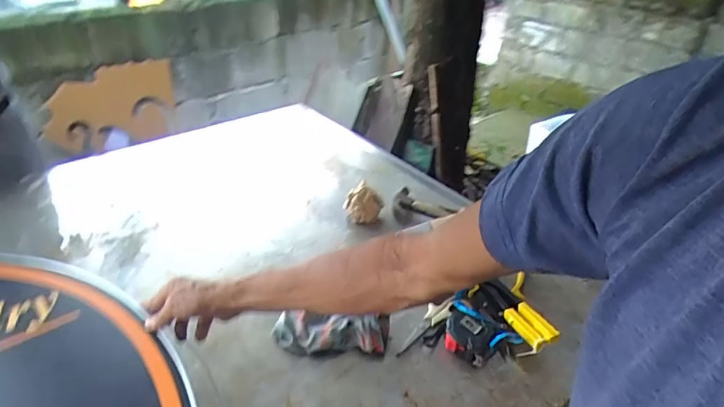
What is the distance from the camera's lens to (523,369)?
29.27 inches

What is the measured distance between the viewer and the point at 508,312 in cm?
79.8

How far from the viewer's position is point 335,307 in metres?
0.508

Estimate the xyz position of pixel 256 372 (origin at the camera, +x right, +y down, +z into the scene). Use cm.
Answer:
(-17.4, 27.8, 74.3)

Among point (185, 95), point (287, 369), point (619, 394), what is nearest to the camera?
point (619, 394)

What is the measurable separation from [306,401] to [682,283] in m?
0.588

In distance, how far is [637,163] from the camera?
0.822 ft

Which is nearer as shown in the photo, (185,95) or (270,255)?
(270,255)

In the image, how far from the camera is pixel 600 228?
10.75 inches

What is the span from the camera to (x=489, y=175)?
2720 mm

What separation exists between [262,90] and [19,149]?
1505mm

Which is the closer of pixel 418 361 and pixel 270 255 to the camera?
pixel 418 361

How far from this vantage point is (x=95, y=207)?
136.0 cm

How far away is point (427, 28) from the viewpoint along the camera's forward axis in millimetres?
2130

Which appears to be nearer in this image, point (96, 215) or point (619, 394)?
point (619, 394)

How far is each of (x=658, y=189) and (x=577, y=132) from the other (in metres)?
0.066

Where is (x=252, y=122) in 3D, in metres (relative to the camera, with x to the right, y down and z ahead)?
(-0.366, -0.270, 1.505)

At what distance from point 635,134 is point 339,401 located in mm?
589

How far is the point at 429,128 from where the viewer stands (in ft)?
7.154

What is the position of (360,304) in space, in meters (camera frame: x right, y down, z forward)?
(-0.001, 0.109, 0.491)

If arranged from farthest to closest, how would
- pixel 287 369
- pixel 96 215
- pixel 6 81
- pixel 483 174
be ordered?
pixel 483 174 → pixel 96 215 → pixel 6 81 → pixel 287 369

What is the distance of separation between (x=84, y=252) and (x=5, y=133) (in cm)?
41.5

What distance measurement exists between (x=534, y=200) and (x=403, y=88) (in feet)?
6.439
